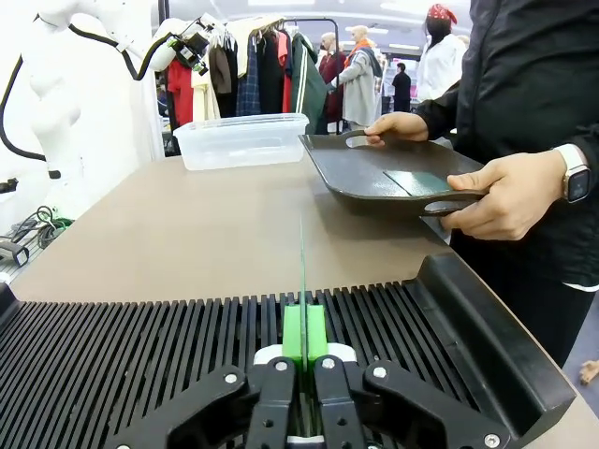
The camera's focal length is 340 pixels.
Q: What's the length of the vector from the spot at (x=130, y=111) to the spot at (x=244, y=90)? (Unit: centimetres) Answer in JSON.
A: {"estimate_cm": 68.2}
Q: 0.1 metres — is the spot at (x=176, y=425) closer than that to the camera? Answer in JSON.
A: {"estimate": true}
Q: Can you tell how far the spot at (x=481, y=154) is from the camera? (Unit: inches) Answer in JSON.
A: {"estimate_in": 18.2}
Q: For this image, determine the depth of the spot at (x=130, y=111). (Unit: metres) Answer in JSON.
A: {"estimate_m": 1.706}
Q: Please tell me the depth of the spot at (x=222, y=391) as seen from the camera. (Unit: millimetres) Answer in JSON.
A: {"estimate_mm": 93}
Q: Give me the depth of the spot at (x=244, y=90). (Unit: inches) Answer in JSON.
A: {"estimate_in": 69.9}
